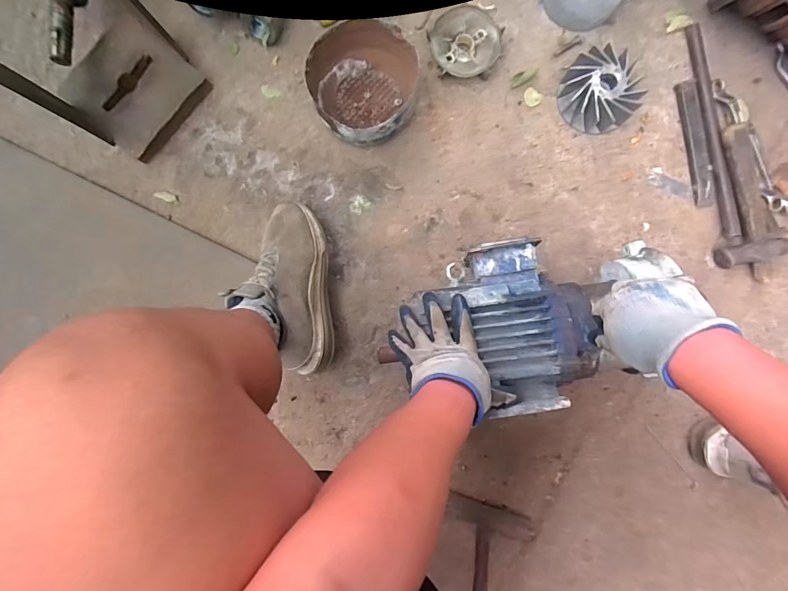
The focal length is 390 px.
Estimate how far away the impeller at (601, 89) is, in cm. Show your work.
Edge pixels: (607, 43), (607, 133)
Physical span ≈ 15.9 cm
Span in the image = 133 − 43 = 90 px
Depth = focal length × physical span ÷ span in the image = 390 × 15.9 ÷ 90 = 68.9 cm
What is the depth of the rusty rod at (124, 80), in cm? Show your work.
Edge pixels: (150, 56), (103, 109)
Physical span ≈ 12.7 cm
Span in the image = √((150 − 103)² + (109 − 56)²) = 71 px
Depth = focal length × physical span ÷ span in the image = 390 × 12.7 ÷ 71 = 69.8 cm
